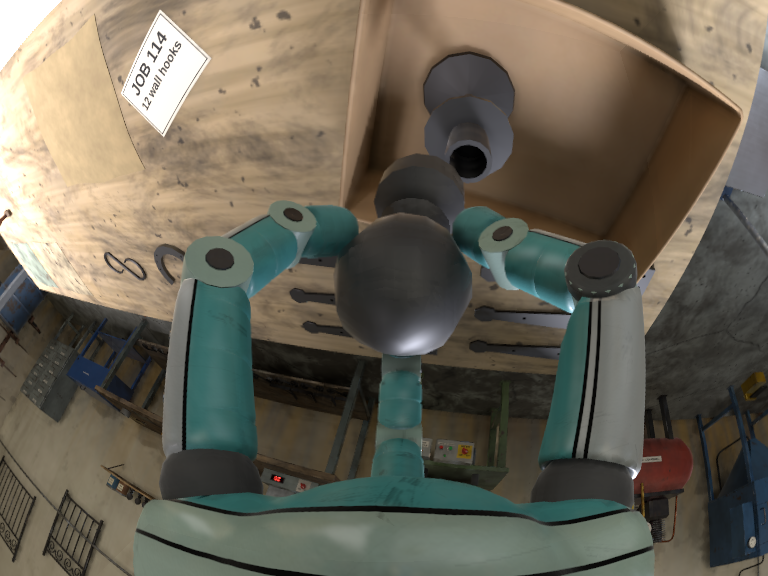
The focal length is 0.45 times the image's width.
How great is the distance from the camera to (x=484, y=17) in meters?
0.231

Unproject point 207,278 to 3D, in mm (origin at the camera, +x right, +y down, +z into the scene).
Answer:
(-39, -2, 71)

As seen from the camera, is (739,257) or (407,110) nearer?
(407,110)

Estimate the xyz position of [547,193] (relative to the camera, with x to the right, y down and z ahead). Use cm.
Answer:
(17.9, -10.3, 34.3)

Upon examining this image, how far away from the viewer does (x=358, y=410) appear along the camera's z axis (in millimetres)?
2544

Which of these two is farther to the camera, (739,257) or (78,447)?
(78,447)

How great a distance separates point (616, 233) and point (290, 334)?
0.582 m

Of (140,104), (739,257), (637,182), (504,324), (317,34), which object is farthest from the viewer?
(739,257)

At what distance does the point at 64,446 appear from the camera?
2.518 metres

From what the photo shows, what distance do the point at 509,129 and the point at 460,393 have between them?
2.493 metres

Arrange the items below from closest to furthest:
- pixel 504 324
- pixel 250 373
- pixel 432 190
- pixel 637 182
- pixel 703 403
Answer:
pixel 250 373 < pixel 432 190 < pixel 637 182 < pixel 504 324 < pixel 703 403

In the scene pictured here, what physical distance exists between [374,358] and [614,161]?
2172 mm

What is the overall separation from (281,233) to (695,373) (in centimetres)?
291.5

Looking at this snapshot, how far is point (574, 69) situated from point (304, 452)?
2.928 metres

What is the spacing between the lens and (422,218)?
0.383 ft

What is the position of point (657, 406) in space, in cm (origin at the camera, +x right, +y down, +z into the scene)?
(226.6, 98.2, 215.1)

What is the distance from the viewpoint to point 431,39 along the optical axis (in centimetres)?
25.8

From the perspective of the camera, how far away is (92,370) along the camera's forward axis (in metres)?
2.693

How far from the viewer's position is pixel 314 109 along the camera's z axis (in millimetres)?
335

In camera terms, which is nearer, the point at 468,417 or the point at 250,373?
the point at 250,373

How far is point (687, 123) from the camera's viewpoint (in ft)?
0.694

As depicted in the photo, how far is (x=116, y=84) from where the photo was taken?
32.9 cm

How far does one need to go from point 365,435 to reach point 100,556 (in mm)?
2910
